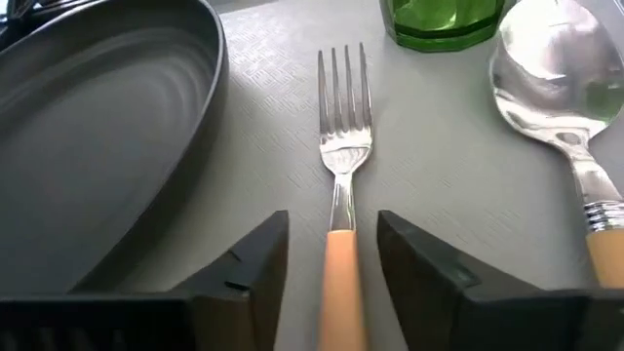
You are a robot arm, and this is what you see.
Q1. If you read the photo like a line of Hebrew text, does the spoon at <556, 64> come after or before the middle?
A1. before

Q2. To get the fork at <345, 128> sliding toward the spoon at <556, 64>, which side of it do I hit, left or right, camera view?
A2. left

